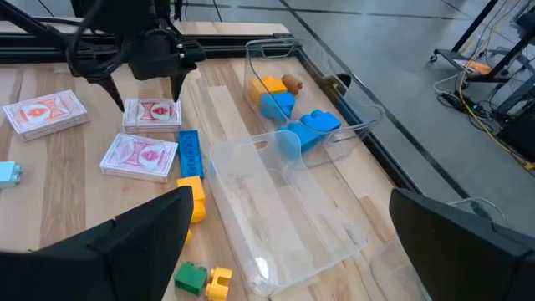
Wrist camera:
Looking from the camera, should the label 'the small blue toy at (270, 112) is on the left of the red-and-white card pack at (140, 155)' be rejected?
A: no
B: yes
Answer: B
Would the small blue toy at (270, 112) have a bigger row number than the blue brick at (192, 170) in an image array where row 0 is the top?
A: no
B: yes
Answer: A
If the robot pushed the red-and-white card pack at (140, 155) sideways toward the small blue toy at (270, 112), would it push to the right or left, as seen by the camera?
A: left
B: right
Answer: B
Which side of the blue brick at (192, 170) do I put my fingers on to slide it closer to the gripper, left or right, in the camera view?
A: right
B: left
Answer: B
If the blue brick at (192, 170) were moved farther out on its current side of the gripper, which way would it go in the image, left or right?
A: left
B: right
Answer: A
